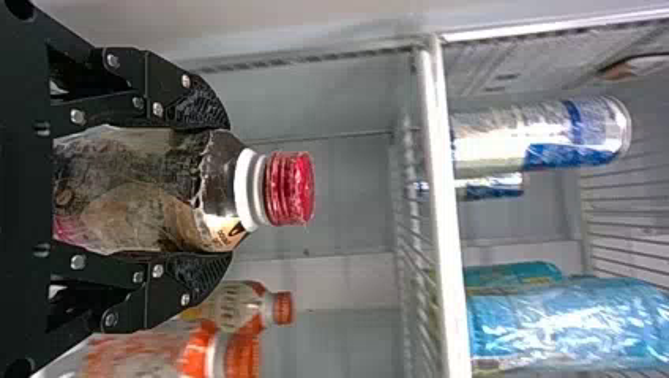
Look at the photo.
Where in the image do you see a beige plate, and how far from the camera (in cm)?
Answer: I can't see the beige plate here.
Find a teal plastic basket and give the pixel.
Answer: I can't find the teal plastic basket in this picture.
Locate a red-capped bottle and estimate the distance from the camera (cm).
Answer: (145, 188), 14 cm
